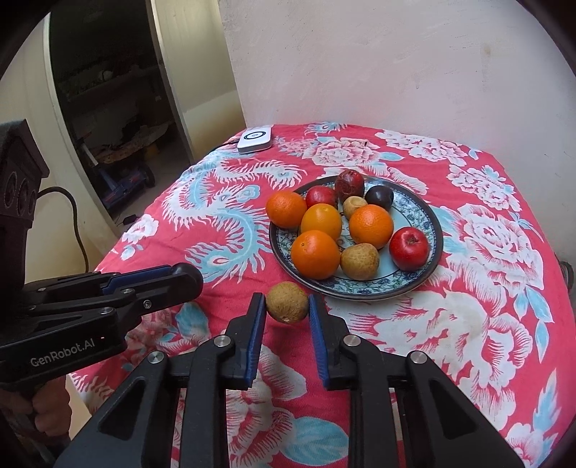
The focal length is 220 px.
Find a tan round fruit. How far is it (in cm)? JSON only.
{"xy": [359, 260], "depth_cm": 13.5}
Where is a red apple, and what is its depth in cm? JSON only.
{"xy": [409, 242], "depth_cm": 13.2}
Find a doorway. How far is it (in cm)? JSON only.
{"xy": [122, 125], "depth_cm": 221.1}
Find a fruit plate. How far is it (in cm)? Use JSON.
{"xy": [409, 210], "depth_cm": 18.8}
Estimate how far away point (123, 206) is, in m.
1.393
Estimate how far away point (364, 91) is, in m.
0.323
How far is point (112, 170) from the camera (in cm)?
185.5
